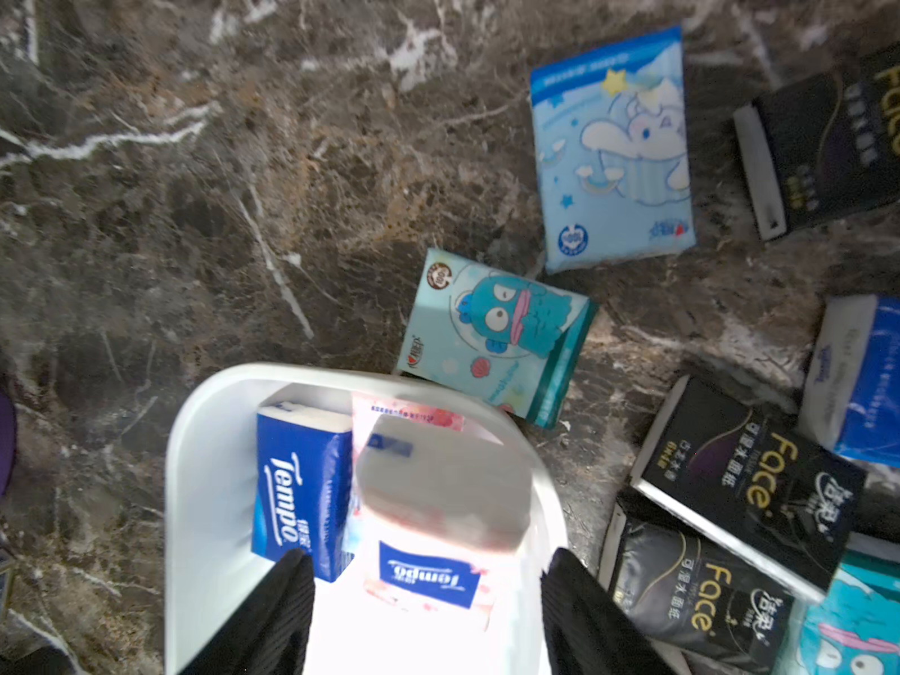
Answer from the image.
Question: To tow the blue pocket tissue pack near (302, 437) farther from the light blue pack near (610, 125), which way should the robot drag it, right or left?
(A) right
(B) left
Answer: (B) left

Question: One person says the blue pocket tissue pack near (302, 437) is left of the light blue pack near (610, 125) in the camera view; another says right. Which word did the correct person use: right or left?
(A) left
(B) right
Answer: (A) left

